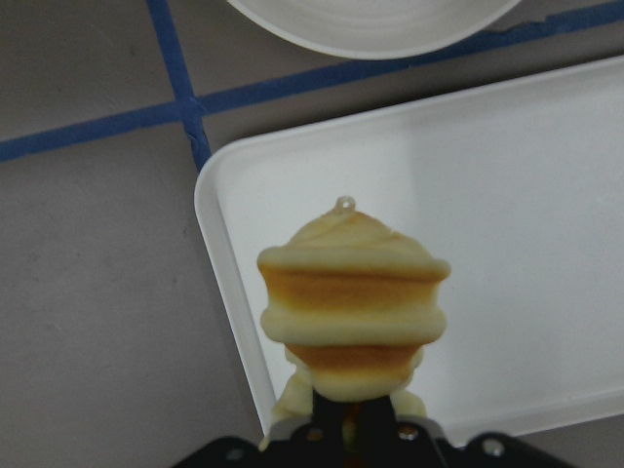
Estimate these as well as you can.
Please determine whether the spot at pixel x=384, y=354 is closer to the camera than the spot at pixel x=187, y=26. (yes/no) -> yes
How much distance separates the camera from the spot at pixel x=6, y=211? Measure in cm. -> 24.9
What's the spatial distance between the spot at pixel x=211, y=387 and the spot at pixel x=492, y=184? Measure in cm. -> 21.1
